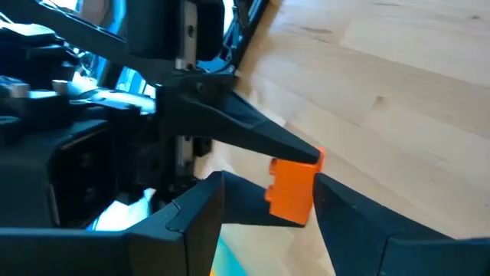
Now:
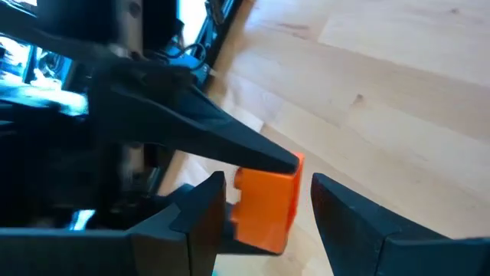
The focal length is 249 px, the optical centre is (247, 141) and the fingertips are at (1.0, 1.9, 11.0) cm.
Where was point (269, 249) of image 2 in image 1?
[296, 221]
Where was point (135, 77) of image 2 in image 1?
[195, 87]
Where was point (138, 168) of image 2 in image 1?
[188, 156]
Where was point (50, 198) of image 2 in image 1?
[128, 178]
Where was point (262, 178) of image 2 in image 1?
[292, 167]
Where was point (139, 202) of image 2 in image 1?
[188, 184]
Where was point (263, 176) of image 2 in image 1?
[293, 165]
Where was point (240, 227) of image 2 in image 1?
[273, 204]
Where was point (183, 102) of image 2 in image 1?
[228, 105]
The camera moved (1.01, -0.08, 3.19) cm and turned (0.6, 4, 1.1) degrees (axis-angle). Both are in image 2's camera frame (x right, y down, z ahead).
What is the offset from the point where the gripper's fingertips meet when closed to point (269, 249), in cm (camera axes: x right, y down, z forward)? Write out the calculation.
In image 1: (296, 221)
Lens distortion: small
Without the rotation = (296, 221) rotated by (-0.6, -4, -1.1) degrees = (280, 222)
Shift in y = 222 - 249 = -27 px
Pixels from centre = 222 - 141 = 81 px
Depth = (focal length * move down - pixels from centre * move ahead) / shift = (249 * (-0.08) - 81 * 3.19) / (-27) = (-19.92 - 258.39) / (-27) = -278.31 / (-27) = 10.3 cm
Right of the camera = (x - centre x) * depth / focal length = (269 - 247) * 10.3 / 249 = 0.9 cm
Down from the camera = (y - centre y) * depth / focal length = (249 - 141) * 10.3 / 249 = 4.5 cm
From the fingertips = (right, down, depth) - fingertips = (0.9, 4.5, 10.3) - (1.0, 1.9, 11.0) = (-0.1, 2.6, -0.7) cm
Between the fingers? no
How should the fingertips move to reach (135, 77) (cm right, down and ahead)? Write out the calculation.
In image 1: (195, 87)
Lens distortion: small
Without the rotation = (195, 87) rotated by (-0.6, -4, -1.1) degrees = (176, 90)
Shift in x = 176 - 135 = 41 px
Pixels from centre = 176 - 247 = -71 px
Depth = (focal length * move right - pixels from centre * move ahead) / shift = (249 * 1.01 - (-71) * 3.19) / 41 = (251.49 - (-226.49)) / 41 = 477.98 / 41 = 11.7 cm
Right of the camera = (x - centre x) * depth / focal length = (135 - 247) * 11.7 / 249 = -5.3 cm
Down from the camera = (y - centre y) * depth / focal length = (77 - 141) * 11.7 / 249 = -3.0 cm
From the fingertips = (right, down, depth) - fingertips = (-5.3, -3.0, 11.7) - (1.0, 1.9, 11.0) = (-6.3, -4.9, 0.7) cm
Between the fingers? no
